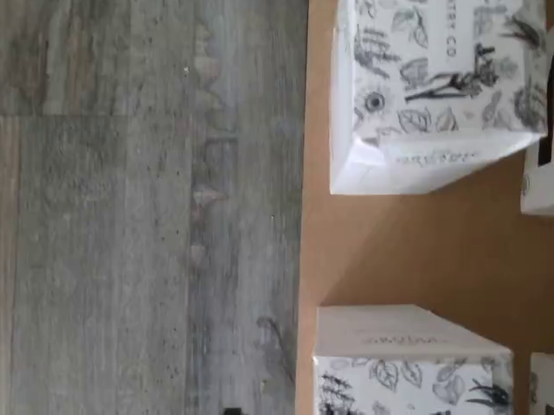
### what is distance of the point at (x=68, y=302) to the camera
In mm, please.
Roughly 429 mm

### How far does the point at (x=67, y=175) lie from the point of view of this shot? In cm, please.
Roughly 43.6 cm

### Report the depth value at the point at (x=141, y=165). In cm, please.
Roughly 43.5 cm

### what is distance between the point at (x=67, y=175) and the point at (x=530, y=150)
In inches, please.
Roughly 13.9 in

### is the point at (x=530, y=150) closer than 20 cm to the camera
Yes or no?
No

